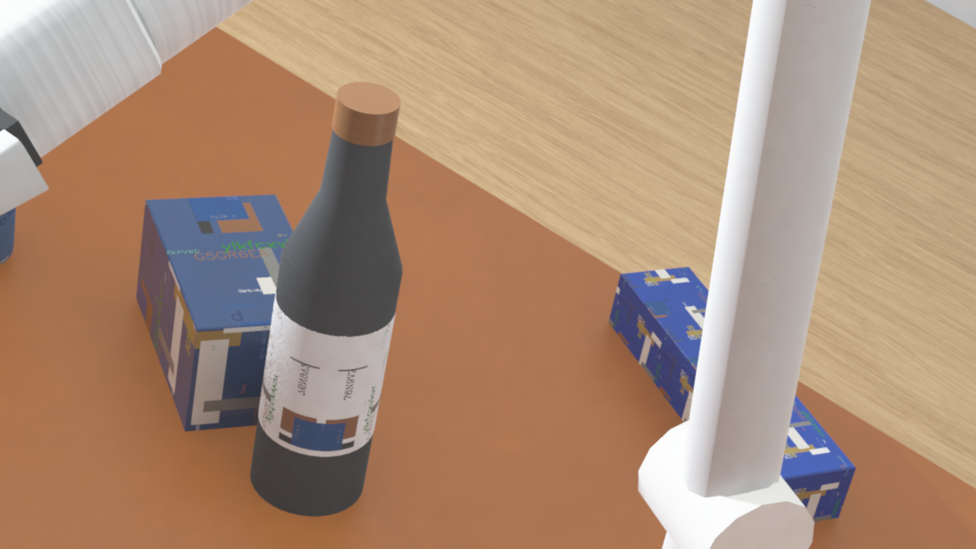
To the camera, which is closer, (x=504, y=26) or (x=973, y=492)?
(x=973, y=492)

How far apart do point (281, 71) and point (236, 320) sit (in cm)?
40.8

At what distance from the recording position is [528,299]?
1.257 meters

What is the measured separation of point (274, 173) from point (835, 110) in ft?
1.960

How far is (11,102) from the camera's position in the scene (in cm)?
65.3

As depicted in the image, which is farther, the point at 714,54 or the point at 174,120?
the point at 714,54

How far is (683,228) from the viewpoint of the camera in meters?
2.890

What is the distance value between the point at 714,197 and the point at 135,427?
1964mm

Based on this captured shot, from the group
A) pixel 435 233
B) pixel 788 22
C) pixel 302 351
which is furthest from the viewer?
pixel 435 233

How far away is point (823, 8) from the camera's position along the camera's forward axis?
2.506ft

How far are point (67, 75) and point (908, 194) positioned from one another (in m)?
2.545

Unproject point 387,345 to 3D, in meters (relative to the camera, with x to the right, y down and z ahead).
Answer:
(-0.050, 0.035, 1.022)

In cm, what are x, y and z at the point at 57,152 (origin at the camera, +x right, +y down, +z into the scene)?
(-27.3, -7.8, 130.2)

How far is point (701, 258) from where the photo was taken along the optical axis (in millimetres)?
2833

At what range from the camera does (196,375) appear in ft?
3.524

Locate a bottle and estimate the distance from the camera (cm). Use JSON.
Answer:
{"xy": [332, 320], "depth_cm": 98.8}

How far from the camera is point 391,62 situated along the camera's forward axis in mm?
3148

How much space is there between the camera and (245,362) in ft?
3.545
